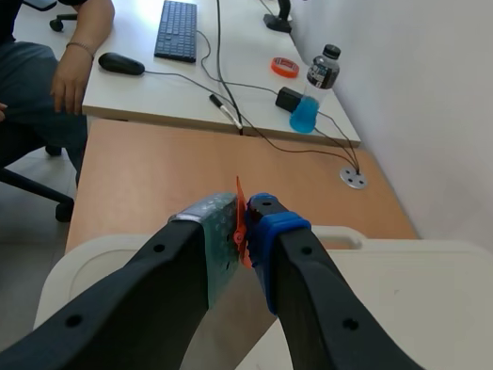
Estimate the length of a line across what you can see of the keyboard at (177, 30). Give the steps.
True size: about 10.9 cm
Opposite edges: (159, 28), (196, 33)
Size in pixels = sqrt((196 - 159)^2 + (33 - 28)^2) = 37 px
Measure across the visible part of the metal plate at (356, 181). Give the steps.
True size: about 7.2 cm
Opposite edges: (341, 170), (366, 186)
Size in pixels = sqrt((366 - 341)^2 + (186 - 170)^2) = 30 px
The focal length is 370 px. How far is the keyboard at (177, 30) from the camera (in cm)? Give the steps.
Depth = focal length * true size / size in pixels = 370 * 10.9 / 37 = 109.0 cm
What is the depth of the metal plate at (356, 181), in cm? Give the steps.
Depth = focal length * true size / size in pixels = 370 * 7.2 / 30 = 88.8 cm
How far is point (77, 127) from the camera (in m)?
1.08
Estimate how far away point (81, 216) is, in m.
0.60
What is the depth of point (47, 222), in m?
1.34
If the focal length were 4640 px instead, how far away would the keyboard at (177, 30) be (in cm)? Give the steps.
Depth = focal length * true size / size in pixels = 4640 * 10.9 / 37 = 1366.9 cm
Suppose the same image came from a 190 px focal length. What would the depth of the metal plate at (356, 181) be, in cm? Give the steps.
Depth = focal length * true size / size in pixels = 190 * 7.2 / 30 = 45.6 cm
